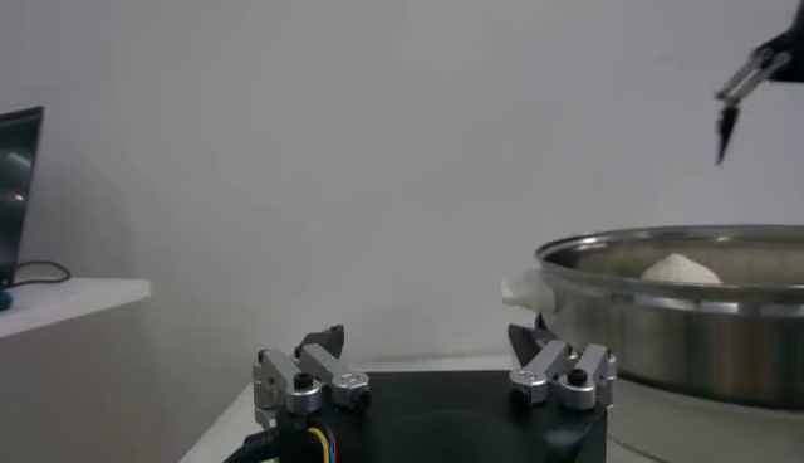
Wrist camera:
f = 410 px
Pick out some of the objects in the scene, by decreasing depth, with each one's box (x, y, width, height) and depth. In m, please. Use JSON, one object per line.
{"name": "black monitor", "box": [0, 107, 44, 181], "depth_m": 0.603}
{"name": "white steamed bun", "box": [641, 253, 81, 31], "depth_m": 0.413}
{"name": "white shelf", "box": [0, 278, 151, 60], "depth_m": 0.400}
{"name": "white electric cooker base", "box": [609, 380, 195, 83], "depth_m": 0.274}
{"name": "stainless steel steamer pot", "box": [536, 225, 268, 185], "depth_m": 0.239}

